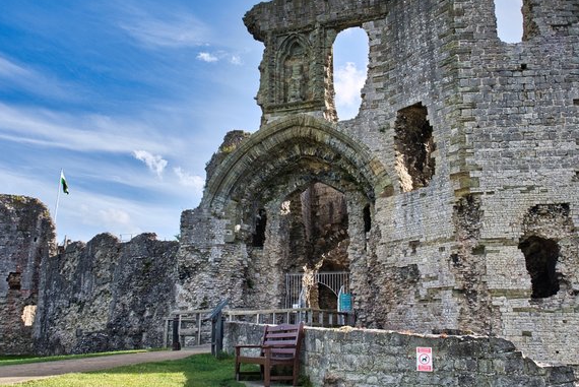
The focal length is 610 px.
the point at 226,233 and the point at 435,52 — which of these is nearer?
the point at 435,52

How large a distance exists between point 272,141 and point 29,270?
13.3 metres

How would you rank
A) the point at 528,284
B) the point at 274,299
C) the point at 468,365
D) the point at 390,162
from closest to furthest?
the point at 468,365
the point at 528,284
the point at 390,162
the point at 274,299

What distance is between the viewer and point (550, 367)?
7.24m

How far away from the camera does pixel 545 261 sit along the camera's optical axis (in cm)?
1406

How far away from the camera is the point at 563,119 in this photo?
13.1 meters

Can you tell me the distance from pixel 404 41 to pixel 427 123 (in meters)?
2.20

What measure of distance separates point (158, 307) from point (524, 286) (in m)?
12.0

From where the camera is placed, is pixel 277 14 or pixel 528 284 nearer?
pixel 528 284

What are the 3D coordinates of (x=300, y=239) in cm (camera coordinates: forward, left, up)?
(1951, -34, -146)

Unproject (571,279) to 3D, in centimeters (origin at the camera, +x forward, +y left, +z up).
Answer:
(1221, -565, -173)

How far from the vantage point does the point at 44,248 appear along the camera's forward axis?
83.2ft

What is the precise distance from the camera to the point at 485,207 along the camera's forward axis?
1287 cm

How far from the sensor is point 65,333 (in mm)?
22882

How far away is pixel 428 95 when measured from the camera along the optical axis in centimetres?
1450

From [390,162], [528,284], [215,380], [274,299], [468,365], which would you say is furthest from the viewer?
[274,299]

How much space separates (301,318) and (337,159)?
4847mm

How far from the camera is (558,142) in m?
12.9

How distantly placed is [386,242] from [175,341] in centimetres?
562

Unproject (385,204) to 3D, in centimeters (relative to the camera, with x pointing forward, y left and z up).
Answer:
(1517, -239, -28)

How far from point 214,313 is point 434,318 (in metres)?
4.72

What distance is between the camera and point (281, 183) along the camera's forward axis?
1877cm

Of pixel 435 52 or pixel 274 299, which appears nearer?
pixel 435 52
